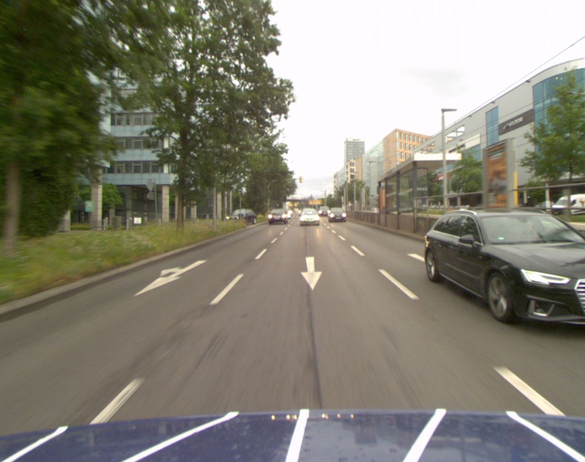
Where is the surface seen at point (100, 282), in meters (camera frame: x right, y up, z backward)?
(-4.44, -1.17, -9.56)

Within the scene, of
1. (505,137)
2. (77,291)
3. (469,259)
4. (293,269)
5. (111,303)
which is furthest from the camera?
(505,137)

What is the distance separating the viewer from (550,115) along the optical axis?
37924mm

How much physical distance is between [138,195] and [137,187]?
9.11 ft

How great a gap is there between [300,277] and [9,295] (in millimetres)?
5584

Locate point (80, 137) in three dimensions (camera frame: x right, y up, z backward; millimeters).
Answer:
(-4564, 2035, -8752)

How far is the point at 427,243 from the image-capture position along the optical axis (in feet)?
26.8

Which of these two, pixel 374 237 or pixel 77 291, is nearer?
pixel 77 291

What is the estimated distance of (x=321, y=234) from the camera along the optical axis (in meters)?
24.6

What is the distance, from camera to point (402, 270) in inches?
400

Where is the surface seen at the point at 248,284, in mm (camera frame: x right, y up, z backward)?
(-966, -1165, -9111)

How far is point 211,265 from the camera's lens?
12.4m

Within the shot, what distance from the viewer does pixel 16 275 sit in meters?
8.30

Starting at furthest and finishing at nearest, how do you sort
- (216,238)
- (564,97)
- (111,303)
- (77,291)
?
1. (564,97)
2. (216,238)
3. (77,291)
4. (111,303)

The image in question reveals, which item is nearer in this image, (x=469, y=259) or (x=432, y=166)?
(x=469, y=259)

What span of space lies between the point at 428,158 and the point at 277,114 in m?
7.94

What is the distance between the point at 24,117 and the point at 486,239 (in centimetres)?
927

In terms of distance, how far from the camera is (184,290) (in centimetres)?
868

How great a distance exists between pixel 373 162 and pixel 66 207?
22259 mm

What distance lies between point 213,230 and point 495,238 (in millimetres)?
17828

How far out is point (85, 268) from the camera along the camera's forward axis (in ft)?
33.0

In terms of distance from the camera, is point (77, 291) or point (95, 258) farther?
point (95, 258)

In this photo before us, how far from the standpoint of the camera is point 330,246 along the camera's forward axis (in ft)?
55.9
